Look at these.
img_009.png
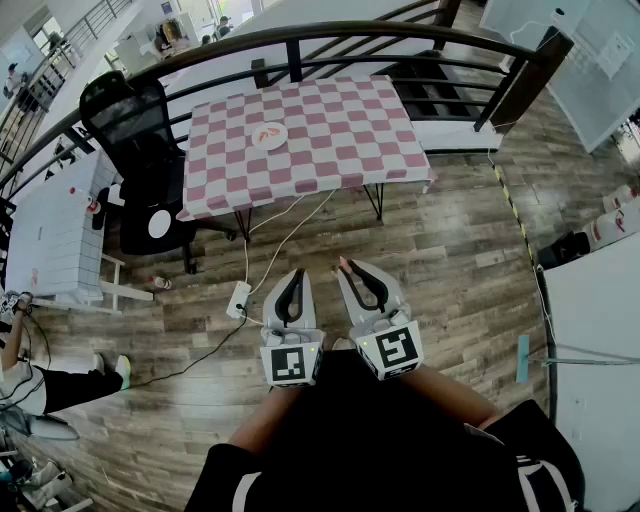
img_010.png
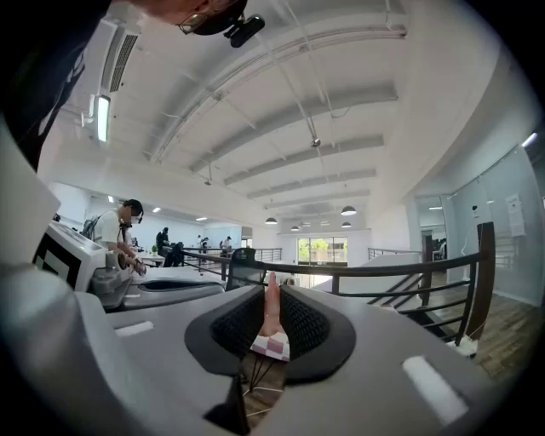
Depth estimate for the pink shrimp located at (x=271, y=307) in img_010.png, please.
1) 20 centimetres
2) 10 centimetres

2

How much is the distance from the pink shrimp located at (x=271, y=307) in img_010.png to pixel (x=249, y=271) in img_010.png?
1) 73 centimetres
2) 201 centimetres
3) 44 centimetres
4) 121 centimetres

4

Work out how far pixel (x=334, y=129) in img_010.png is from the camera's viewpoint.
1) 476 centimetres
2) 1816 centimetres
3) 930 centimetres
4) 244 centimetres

4

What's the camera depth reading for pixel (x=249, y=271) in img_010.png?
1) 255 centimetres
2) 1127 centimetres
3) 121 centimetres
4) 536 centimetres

3

